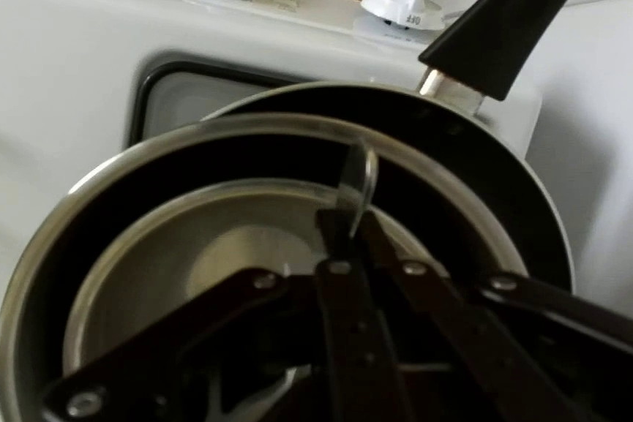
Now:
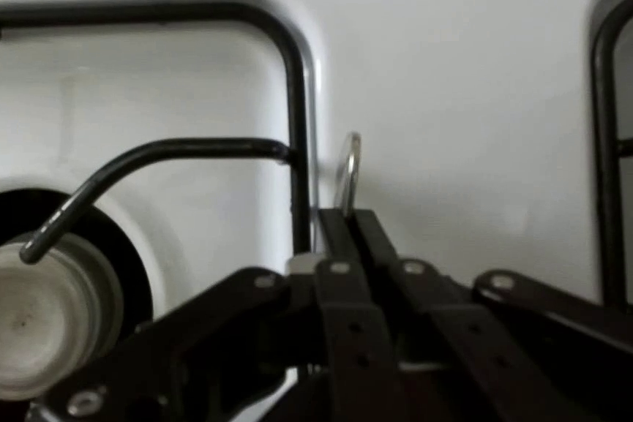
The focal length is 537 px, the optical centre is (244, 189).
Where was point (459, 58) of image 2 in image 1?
[61, 76]
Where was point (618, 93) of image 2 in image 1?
[151, 117]
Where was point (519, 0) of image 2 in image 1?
[101, 51]
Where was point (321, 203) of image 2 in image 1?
out of view
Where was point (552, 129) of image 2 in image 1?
[104, 129]
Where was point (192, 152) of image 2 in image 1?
out of view
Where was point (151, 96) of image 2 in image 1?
out of view
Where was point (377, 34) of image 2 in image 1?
[15, 49]
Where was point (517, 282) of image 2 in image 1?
on the gripper
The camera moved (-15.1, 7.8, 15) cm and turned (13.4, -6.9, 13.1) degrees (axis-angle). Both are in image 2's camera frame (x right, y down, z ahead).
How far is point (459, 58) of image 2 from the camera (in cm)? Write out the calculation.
In image 1: (61, 76)
Lens distortion: small
Without the rotation = (61, 76) rotated by (-13.4, 6.9, -13.1) degrees = (127, 239)
Parallax in x = 127 - 459 = -332 px
Pixels from centre = 127 - 244 = -117 px
Depth = (focal length * move right - pixels from centre * move ahead) / parallax = (537 * (-15.1) - (-117) * 15) / (-332) = (-8108.7 - (-1755)) / (-332) = -6353.7 / (-332) = 19.1 cm
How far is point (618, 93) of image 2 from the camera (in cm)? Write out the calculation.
In image 1: (151, 117)
Lens distortion: small
Without the rotation = (151, 117) rotated by (-13.4, 6.9, -13.1) degrees = (217, 258)
Parallax in x = 217 - 618 = -401 px
Pixels from centre = 217 - 244 = -27 px
Depth = (focal length * move right - pixels from centre * move ahead) / parallax = (537 * (-15.1) - (-27) * 15) / (-401) = (-8108.7 - (-405)) / (-401) = -7703.7 / (-401) = 19.2 cm
